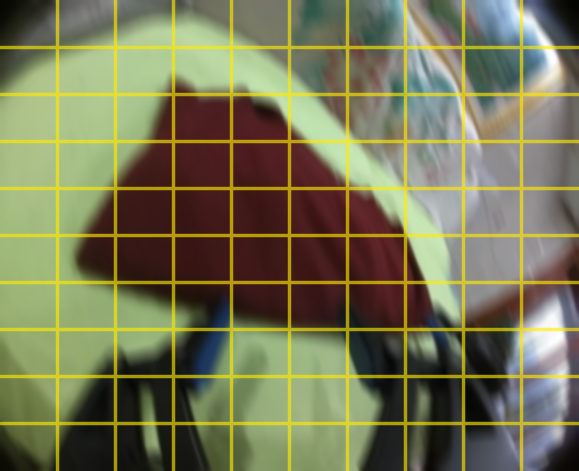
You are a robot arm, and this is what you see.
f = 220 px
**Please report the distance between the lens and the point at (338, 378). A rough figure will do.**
7 inches

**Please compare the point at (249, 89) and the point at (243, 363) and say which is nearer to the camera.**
the point at (243, 363)

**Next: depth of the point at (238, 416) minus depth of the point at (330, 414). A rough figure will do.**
-2 inches

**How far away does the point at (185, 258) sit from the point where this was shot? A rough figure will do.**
5 inches

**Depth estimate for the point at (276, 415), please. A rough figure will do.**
5 inches

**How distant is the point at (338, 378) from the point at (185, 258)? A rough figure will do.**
7 inches

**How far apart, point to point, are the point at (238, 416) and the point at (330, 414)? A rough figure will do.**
4 inches

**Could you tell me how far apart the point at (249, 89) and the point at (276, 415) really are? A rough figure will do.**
16 inches

